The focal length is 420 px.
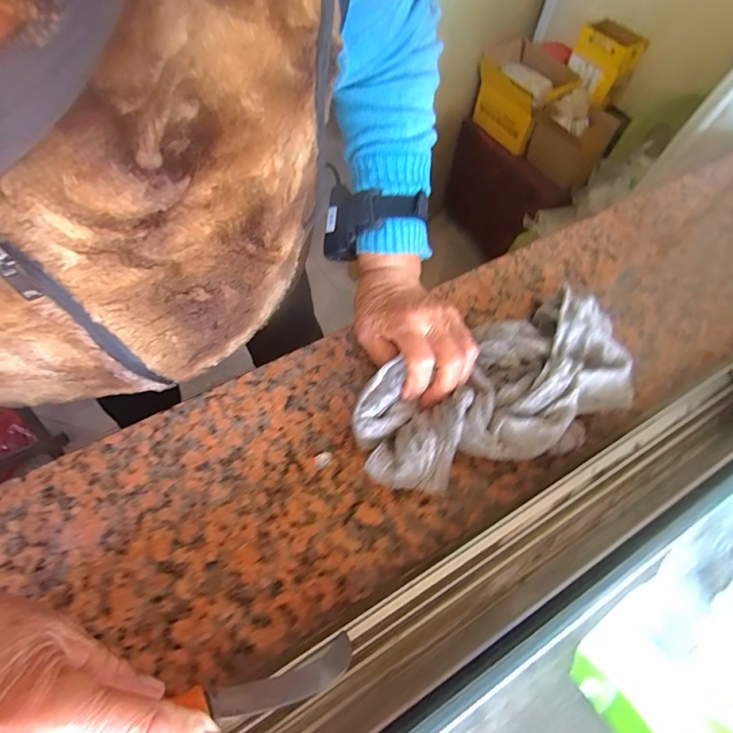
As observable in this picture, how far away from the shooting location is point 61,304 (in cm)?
20.2

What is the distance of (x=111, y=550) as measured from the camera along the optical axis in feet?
0.99

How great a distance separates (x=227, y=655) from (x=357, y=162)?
1.288 feet

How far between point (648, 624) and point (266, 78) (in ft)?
1.24

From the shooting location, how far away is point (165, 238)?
206 millimetres

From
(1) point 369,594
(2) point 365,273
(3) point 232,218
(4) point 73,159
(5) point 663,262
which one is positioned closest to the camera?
(4) point 73,159

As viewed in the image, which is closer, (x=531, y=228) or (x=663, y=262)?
(x=663, y=262)

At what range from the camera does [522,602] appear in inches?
11.12

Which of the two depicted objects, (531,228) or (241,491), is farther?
(531,228)

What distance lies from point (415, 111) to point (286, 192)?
19.4cm

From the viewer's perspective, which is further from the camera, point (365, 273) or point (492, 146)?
point (492, 146)

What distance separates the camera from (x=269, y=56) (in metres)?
0.17

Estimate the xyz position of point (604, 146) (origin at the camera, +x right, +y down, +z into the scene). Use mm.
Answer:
(564, -523, 994)

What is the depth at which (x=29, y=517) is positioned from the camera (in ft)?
1.02

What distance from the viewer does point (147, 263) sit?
206 millimetres

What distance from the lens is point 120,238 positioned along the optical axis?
18.4 cm

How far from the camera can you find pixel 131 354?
24.9 cm

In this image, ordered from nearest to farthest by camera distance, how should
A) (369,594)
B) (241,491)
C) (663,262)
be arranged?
1. (369,594)
2. (241,491)
3. (663,262)

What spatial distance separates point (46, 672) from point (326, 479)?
0.648 feet

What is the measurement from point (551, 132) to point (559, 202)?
170 millimetres

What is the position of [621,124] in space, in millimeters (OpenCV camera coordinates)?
(614, -581, 1007)

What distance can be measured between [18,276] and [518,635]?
0.28 metres

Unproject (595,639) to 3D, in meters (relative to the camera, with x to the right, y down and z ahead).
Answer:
(0.147, 0.176, 0.269)
